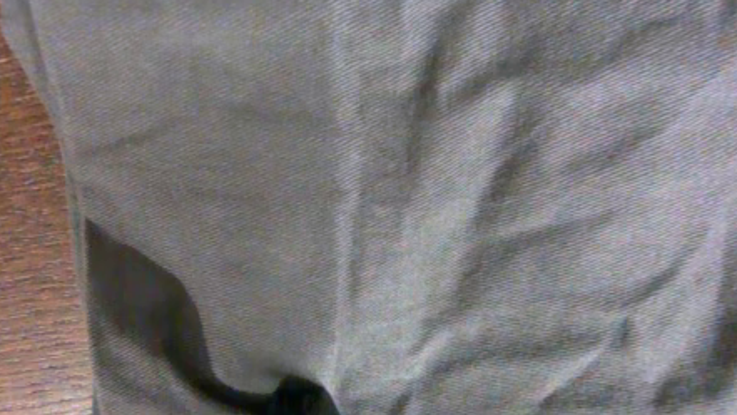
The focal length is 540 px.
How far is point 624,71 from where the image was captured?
0.325 feet

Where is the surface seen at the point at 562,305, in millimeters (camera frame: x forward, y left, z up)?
(105, -36, -18)

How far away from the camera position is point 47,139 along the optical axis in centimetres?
9.4

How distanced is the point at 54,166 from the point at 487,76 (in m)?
0.08

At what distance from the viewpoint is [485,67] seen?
97 millimetres

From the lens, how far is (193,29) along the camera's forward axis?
9.1 cm

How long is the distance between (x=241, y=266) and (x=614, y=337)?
0.236ft

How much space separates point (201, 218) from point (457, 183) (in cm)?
4.7

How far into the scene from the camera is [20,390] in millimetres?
101

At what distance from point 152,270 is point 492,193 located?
0.211 feet

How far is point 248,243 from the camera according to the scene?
0.322 feet

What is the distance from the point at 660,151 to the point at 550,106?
0.87 inches

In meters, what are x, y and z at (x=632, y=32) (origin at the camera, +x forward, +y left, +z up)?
(0.098, -0.045, 0.030)

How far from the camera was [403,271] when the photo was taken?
0.332ft

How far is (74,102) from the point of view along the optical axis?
0.09 meters

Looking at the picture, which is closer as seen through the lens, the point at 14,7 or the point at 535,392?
the point at 14,7

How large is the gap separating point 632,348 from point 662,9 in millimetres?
61

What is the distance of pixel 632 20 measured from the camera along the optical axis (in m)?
0.10

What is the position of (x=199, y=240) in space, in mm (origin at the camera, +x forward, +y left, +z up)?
(98, 31, -6)
